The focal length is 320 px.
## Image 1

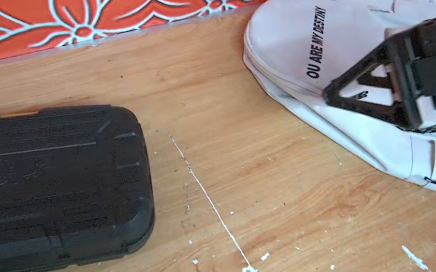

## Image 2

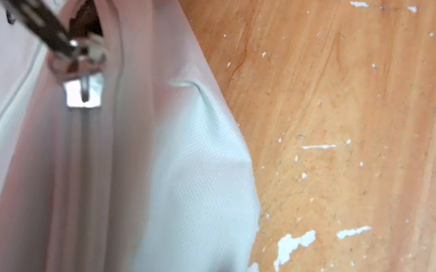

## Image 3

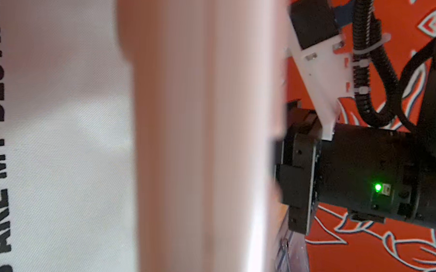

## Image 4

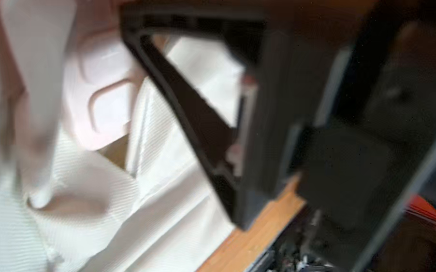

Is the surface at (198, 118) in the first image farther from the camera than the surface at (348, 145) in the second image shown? Yep
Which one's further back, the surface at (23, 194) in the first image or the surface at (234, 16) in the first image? The surface at (234, 16) in the first image
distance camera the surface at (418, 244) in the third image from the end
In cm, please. 19.4 cm
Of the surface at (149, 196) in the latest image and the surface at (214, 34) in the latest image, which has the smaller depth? The surface at (214, 34) in the latest image
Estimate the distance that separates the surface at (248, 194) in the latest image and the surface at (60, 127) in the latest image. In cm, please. 8.8 cm
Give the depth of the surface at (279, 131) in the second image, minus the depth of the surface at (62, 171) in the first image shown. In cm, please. -6.2 cm
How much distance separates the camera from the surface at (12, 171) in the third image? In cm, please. 16.9 cm
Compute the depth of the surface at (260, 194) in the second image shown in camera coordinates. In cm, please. 22.1 cm
